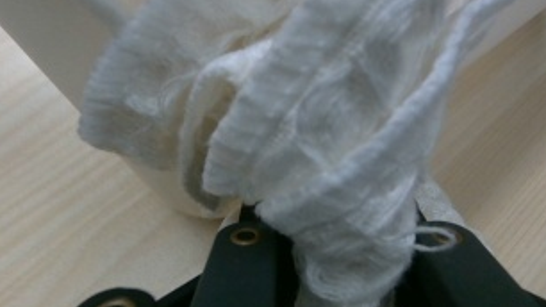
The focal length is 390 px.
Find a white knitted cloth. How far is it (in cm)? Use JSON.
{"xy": [268, 88], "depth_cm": 6.5}
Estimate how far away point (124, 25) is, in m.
0.079
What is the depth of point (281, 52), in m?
0.063
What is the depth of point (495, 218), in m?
0.163
